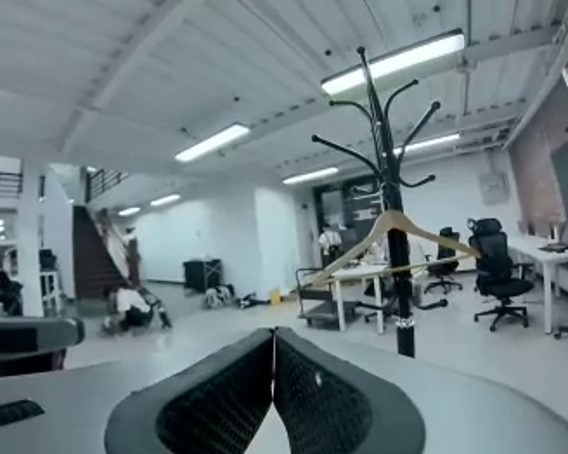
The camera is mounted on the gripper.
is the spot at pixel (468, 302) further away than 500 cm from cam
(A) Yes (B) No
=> B
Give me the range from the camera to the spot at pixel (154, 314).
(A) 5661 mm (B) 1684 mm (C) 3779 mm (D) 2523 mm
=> C
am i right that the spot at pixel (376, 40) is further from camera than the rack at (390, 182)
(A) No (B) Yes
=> B
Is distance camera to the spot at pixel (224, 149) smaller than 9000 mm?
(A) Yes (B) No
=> A
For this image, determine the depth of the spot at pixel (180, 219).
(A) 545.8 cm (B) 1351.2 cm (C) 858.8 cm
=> A
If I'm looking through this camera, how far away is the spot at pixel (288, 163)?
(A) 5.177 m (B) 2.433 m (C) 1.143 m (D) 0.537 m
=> A
